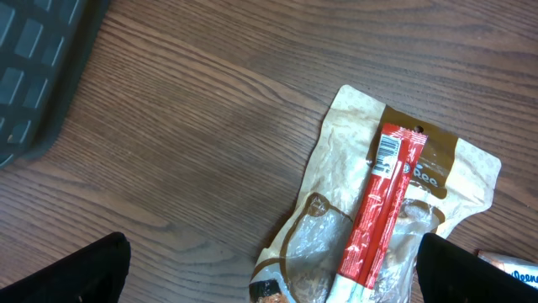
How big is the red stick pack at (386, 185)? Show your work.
True span ≈ 12.5 cm
Opposite edges: (355, 281), (406, 128)
Span in the image = sqrt((406 - 355)^2 + (281 - 128)^2) = 161 px
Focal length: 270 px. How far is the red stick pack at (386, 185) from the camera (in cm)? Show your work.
Distance = focal length * true span / span in the image = 270 * 12.5 / 161 = 21.0 cm
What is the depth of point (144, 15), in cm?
26.6
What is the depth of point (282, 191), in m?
0.256
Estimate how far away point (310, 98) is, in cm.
25.5
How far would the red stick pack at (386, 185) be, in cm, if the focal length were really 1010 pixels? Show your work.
Distance = focal length * true span / span in the image = 1010 * 12.5 / 161 = 78.4 cm
